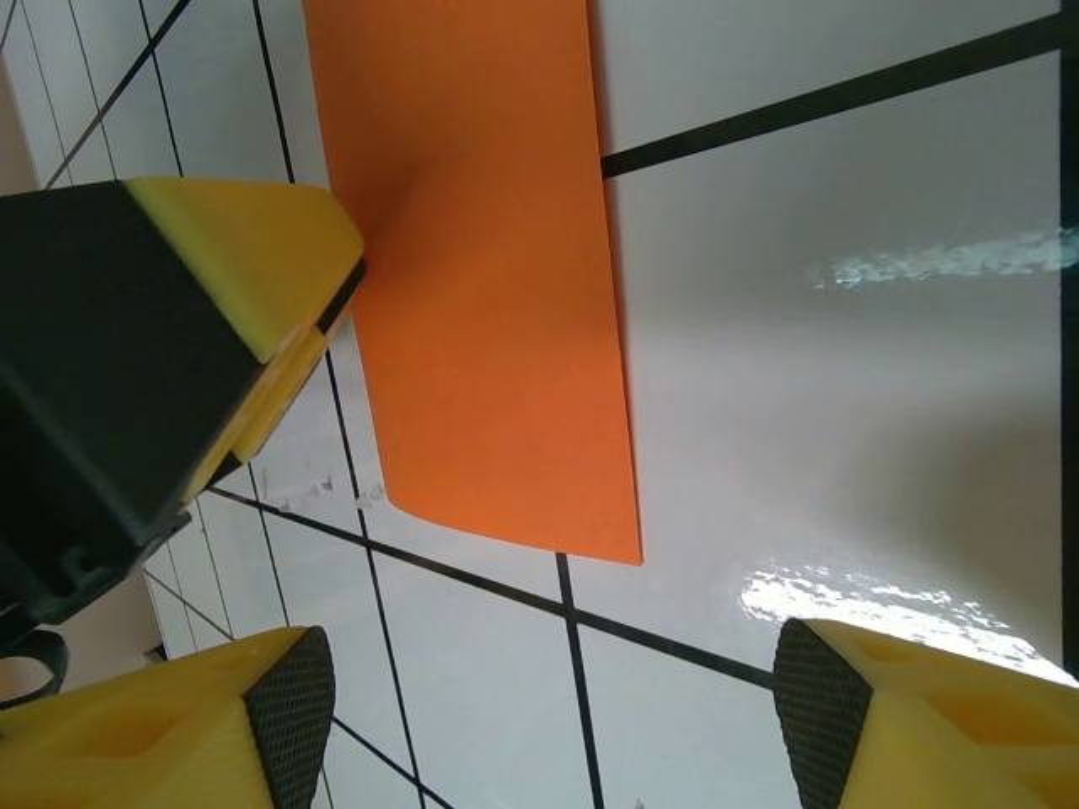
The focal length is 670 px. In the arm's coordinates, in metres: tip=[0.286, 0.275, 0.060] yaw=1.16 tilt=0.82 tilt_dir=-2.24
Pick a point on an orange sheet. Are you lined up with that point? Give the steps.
Orange sheet: at (459, 105)
Spot straight below the gripper: (738, 543)
Gap right in the picture ≈ -0.072 m
Gap up in the picture ≈ 0.085 m
Picture right, in the arm's axes = (cos(yaw), sin(yaw)) = (cos(1.16), sin(1.16)) = (0.399, 0.917)
Picture up, in the arm's axes = (-sin(yaw), cos(yaw)) = (-0.917, 0.399)
Move = gap right · picture right + gap up · picture up = -0.072 · (0.399, 0.917) + 0.085 · (-0.917, 0.399) = (-0.107, -0.032) m
New position = tip + move = (0.286, 0.275) + (-0.107, -0.032) = (0.179, 0.243) m
Distance to move = √((-0.107)² + (-0.032)²) = 0.112 m
Lined up (within 0.02 m)? 0.112 ≥ 0.02, so no
